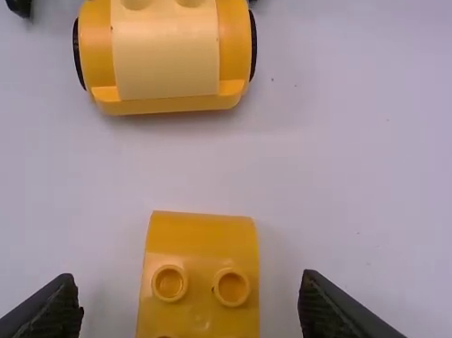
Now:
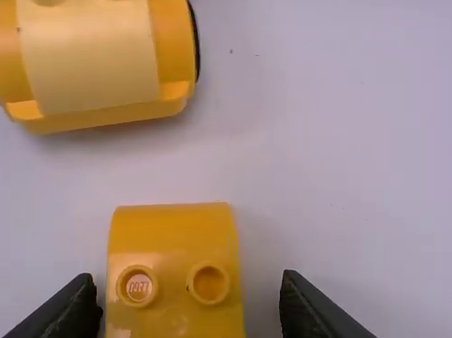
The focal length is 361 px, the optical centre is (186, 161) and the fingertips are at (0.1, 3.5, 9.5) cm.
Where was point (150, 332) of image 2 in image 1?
[177, 325]
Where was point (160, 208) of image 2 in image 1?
[192, 216]
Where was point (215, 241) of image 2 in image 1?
[240, 251]
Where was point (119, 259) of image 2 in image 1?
[155, 258]
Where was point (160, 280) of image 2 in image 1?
[189, 280]
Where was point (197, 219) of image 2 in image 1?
[225, 230]
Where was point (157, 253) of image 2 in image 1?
[188, 256]
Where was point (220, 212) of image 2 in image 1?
[245, 226]
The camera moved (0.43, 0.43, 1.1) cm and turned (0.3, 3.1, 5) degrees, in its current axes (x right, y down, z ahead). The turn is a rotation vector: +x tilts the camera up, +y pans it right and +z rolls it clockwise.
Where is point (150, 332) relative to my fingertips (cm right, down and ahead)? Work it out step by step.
Match in image 1: (177, 325)
Lens distortion: small
With the camera's turn undone = (177, 325) rotated by (-0.3, -3.1, -5) degrees = (172, 329)
Shift in x = 172 - 150 = 22 px
Pixels from centre = 172 - 186 = -14 px
Depth = (focal length * move right - pixels from centre * move ahead) / shift = (361 * 0.43 - (-14) * 1.1) / 22 = (155.23 - (-15.4)) / 22 = 170.63 / 22 = 7.8 cm
Right of the camera = (x - centre x) * depth / focal length = (150 - 186) * 7.8 / 361 = -0.8 cm
Down from the camera = (y - centre y) * depth / focal length = (332 - 161) * 7.8 / 361 = 3.7 cm
From the fingertips = (right, down, depth) - fingertips = (-0.8, 3.7, 7.8) - (0.1, 3.5, 9.5) = (-0.9, 0.2, -1.7) cm
Would closing now pinch that exact spot? yes
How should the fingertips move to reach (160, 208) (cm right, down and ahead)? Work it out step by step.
Match in image 1: (192, 216)
Lens distortion: small
With the camera's turn undone = (192, 216) rotated by (-0.3, -3.1, -5) degrees = (177, 218)
Shift in x = 177 - 160 = 17 px
Pixels from centre = 177 - 186 = -9 px
Depth = (focal length * move right - pixels from centre * move ahead) / shift = (361 * 0.43 - (-9) * 1.1) / 17 = (155.23 - (-9.9)) / 17 = 165.13 / 17 = 9.7 cm
Right of the camera = (x - centre x) * depth / focal length = (160 - 186) * 9.7 / 361 = -0.7 cm
Down from the camera = (y - centre y) * depth / focal length = (208 - 161) * 9.7 / 361 = 1.3 cm
From the fingertips = (right, down, depth) - fingertips = (-0.7, 1.3, 9.7) - (0.1, 3.5, 9.5) = (-0.8, -2.2, 0.2) cm
Would closing now pinch that exact spot? no
